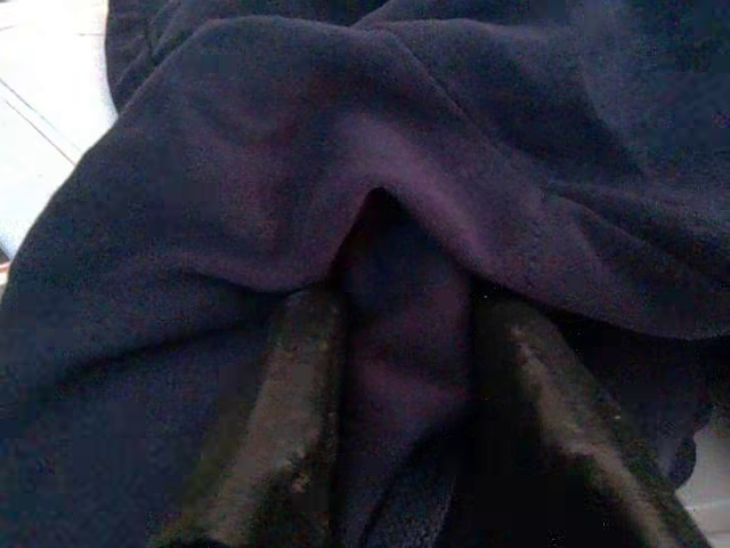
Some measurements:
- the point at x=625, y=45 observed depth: 10.4 cm
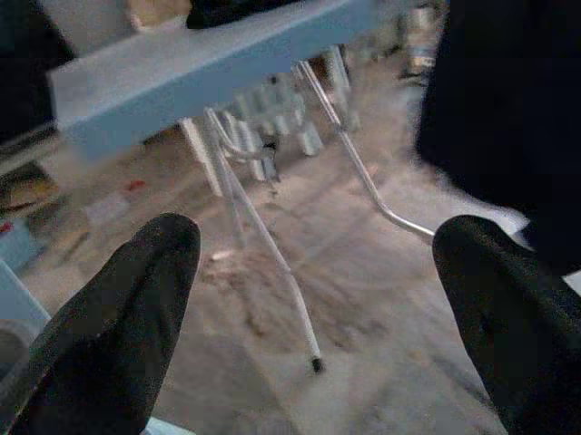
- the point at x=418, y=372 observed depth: 82.2 cm
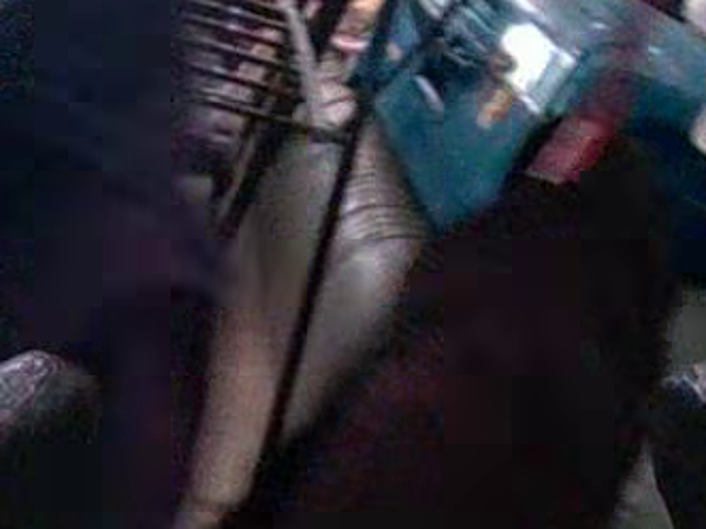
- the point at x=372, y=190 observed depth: 97.4 cm
